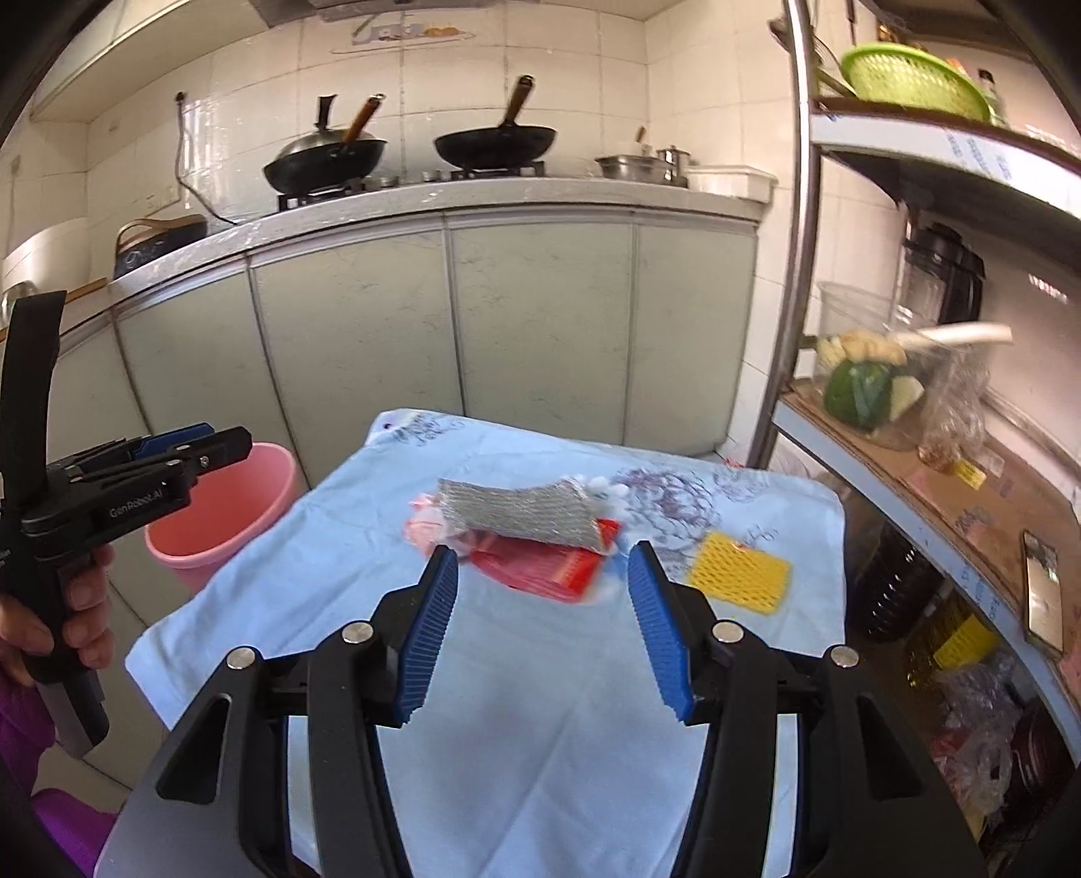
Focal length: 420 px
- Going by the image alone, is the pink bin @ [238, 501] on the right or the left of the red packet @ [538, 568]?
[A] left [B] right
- A
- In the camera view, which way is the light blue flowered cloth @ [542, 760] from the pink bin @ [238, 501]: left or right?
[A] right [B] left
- A
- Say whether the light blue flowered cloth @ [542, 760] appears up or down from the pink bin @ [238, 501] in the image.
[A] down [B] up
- A
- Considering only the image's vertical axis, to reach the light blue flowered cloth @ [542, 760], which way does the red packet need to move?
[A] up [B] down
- B
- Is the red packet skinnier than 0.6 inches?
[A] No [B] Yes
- A
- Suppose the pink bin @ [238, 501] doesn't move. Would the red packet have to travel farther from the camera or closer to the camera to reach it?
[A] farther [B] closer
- A
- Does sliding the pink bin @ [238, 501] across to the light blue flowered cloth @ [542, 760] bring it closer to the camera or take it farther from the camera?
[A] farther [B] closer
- B
